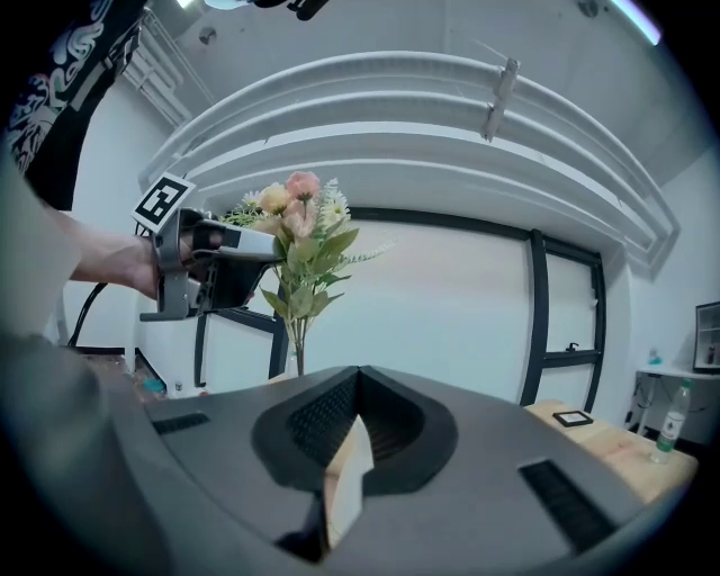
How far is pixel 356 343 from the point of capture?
100.1 centimetres

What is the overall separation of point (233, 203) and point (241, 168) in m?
0.31

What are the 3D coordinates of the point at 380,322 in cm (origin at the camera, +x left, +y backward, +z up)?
(-12.0, -100.0, -23.0)

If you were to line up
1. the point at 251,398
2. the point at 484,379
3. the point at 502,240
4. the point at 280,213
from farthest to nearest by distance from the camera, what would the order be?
the point at 502,240 → the point at 484,379 → the point at 280,213 → the point at 251,398

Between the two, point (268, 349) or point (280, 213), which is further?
point (268, 349)

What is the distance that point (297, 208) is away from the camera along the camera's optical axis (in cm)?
18.2

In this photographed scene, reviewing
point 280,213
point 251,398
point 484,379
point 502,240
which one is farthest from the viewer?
point 502,240

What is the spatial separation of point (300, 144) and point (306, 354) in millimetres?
1352

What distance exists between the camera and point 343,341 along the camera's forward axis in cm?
101.6

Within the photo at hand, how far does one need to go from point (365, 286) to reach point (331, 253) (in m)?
0.86

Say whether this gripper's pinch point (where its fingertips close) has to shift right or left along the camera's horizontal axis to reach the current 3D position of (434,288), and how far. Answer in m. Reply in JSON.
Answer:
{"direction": "right", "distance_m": 0.456}

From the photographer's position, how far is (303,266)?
183mm

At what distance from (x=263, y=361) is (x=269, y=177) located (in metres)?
1.30

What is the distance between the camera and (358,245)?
1115 millimetres

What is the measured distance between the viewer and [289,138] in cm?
81.6

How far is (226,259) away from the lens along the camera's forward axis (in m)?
0.18

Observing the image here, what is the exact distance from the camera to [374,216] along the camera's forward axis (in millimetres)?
1105

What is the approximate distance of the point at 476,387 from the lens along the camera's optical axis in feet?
2.71

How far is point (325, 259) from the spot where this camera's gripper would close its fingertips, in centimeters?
12.6

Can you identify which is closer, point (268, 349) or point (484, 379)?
point (484, 379)

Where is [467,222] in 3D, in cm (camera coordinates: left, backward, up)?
(-70.8, -98.5, 41.2)

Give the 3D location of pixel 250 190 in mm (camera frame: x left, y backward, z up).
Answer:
(812, -1026, 687)

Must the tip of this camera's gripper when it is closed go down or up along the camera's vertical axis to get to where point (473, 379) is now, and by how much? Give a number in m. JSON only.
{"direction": "down", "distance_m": 0.529}

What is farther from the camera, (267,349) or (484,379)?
(267,349)

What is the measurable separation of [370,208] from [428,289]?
2.160 feet

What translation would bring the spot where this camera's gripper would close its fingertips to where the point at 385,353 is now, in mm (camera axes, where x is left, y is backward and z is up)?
(-153, -856, -363)

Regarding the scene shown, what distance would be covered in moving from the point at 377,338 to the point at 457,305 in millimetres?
523
